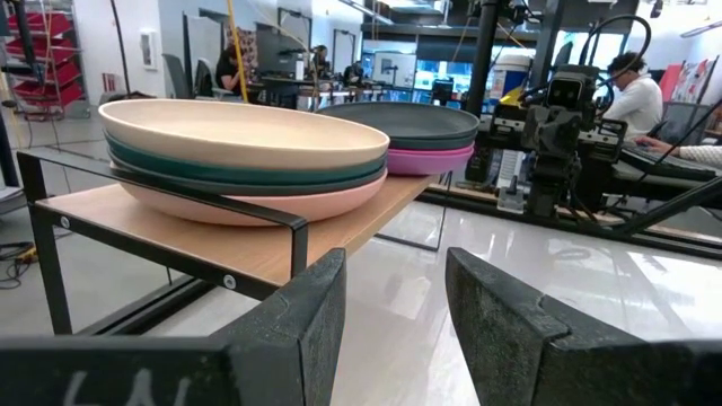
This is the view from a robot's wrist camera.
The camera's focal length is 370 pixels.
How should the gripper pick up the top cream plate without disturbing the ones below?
Grip it gently by the rim and lift it straight up, keeping it level.
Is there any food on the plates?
No, there's no food visible on the plates.
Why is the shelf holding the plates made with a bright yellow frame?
Its frame is black, not yellow.
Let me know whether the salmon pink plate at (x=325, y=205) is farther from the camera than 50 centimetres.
no
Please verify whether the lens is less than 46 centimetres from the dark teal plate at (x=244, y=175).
yes
